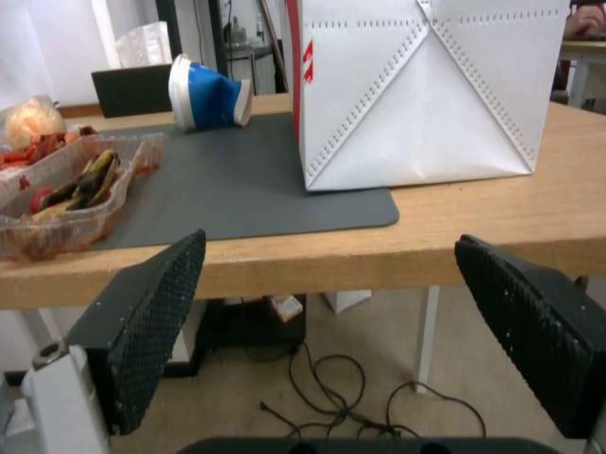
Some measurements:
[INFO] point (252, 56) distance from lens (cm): 177
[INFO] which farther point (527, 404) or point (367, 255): point (527, 404)
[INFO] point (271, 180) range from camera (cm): 28
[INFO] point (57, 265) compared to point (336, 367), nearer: point (57, 265)
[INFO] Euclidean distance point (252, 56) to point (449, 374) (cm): 156
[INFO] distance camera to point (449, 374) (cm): 105
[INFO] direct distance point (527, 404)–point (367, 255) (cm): 112
